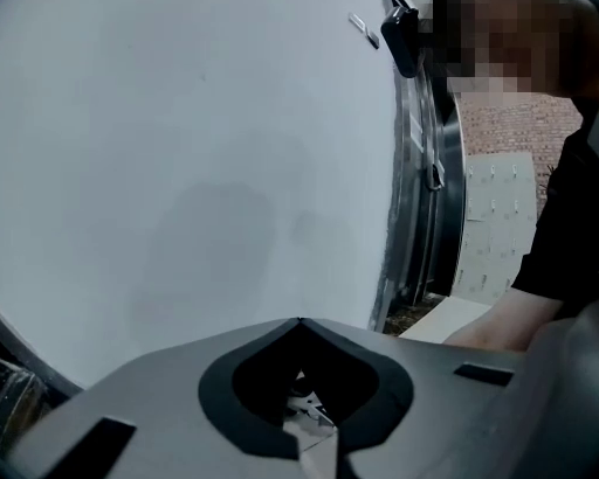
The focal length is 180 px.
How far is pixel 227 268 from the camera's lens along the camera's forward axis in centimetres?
28.1

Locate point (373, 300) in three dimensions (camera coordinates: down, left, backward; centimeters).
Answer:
(21.6, -25.5, -57.5)

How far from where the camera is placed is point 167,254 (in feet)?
0.744

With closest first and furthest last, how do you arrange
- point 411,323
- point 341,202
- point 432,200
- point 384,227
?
point 341,202
point 384,227
point 411,323
point 432,200

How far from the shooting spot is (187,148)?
8.59 inches

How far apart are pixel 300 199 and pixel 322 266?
164mm

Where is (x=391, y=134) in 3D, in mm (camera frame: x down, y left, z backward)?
(-374, -333, -530)

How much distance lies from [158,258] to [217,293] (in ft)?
0.351

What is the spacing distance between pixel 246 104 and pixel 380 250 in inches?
21.40

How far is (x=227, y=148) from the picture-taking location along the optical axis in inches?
9.90

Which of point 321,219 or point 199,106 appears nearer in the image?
point 199,106

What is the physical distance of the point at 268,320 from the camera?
1.114 ft

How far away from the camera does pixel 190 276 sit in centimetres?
24.9

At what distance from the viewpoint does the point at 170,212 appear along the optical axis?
22.1cm

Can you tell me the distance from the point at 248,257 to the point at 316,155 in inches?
9.89

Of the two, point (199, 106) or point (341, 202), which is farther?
point (341, 202)

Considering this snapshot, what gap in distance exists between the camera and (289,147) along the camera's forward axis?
31.5 centimetres

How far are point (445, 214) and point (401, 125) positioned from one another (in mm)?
1806

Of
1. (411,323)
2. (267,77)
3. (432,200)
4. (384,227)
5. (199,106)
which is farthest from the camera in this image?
(432,200)

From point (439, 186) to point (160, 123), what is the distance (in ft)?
5.283

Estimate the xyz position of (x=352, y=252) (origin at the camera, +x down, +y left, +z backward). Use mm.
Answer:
(37, -142, -464)

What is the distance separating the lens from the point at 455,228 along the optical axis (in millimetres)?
1663

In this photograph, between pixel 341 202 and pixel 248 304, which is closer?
pixel 248 304
